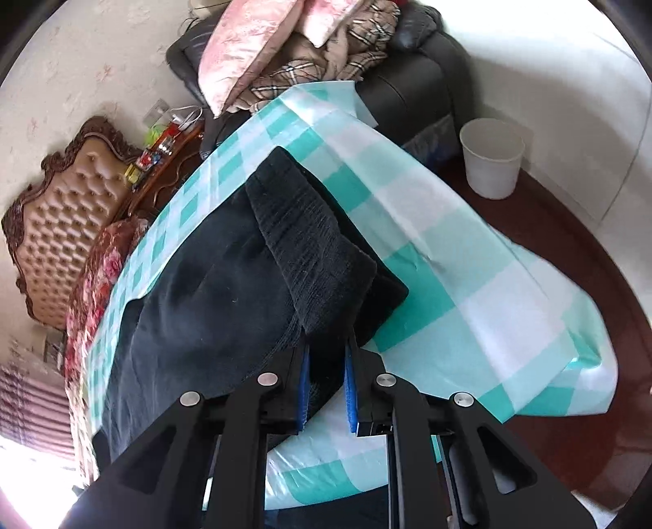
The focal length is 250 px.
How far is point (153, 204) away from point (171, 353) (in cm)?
107.5

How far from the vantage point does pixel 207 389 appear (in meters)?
0.18

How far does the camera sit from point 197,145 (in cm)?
90.6

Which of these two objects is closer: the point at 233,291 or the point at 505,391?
the point at 505,391

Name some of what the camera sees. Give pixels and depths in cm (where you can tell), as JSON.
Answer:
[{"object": "checked cloth", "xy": [448, 252], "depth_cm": 15.5}, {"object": "pants", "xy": [322, 260]}, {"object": "white bucket", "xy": [493, 158]}, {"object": "dark sofa", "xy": [407, 81], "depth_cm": 53.1}]

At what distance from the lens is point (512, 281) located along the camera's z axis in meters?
0.13

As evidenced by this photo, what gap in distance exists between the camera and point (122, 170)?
1.02 metres

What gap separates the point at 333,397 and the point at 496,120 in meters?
0.96

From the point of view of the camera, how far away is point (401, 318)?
155 mm

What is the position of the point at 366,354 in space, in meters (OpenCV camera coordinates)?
(0.015, 0.033, 0.094)

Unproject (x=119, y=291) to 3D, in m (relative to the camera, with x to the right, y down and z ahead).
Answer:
(-0.587, 0.060, 0.527)

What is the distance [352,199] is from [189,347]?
8.14 inches

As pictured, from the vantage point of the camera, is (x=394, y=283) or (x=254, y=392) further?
(x=394, y=283)

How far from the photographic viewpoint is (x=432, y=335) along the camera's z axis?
0.14 m

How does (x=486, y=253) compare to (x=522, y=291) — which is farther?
(x=486, y=253)

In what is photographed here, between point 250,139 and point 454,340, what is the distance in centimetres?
43.3

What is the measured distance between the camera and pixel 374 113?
22.15 inches

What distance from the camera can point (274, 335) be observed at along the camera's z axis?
16.3 cm
